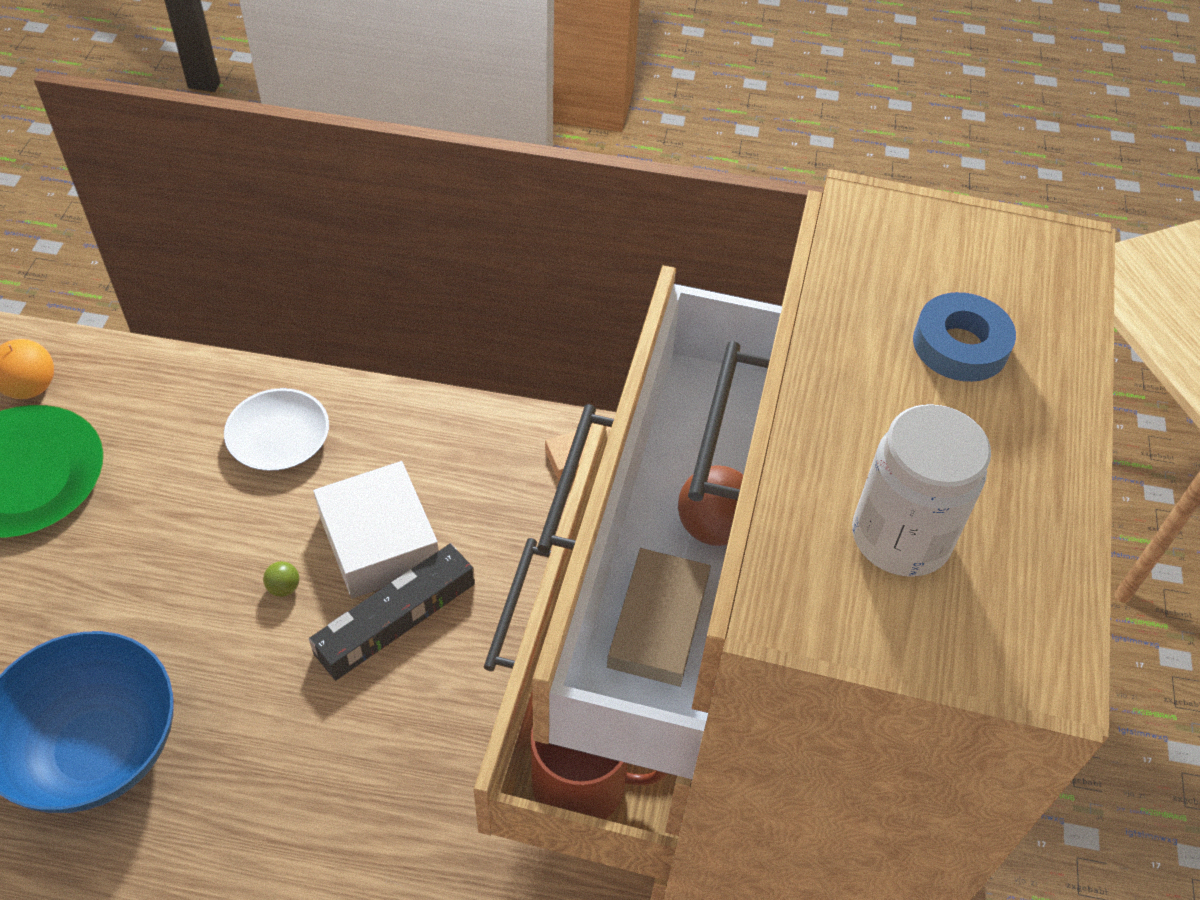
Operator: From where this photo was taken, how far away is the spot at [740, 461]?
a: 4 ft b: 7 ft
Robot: a
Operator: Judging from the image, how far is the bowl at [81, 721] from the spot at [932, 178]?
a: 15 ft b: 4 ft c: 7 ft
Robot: c
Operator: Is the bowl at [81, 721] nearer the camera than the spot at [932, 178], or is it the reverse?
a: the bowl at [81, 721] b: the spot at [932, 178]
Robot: a
